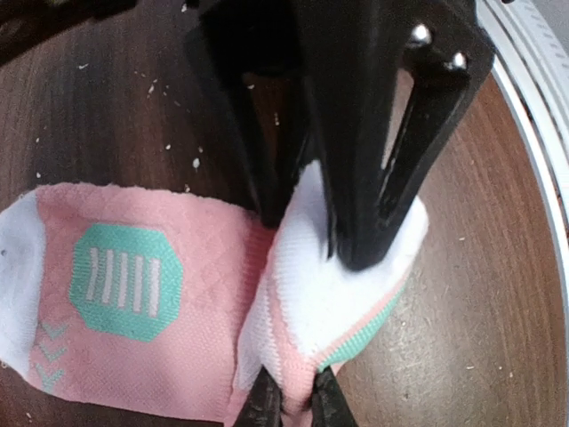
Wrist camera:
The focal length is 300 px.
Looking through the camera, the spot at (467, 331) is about 4.8 inches away.
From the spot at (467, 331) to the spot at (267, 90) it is 5.9 inches.
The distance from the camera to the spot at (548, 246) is 5.3 inches.
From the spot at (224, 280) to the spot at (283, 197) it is 1.5 inches.
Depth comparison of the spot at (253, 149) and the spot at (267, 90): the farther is the spot at (267, 90).
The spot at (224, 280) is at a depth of 4.2 inches.
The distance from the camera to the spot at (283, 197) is 4.3 inches.
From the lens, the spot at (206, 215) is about 4.5 inches away.
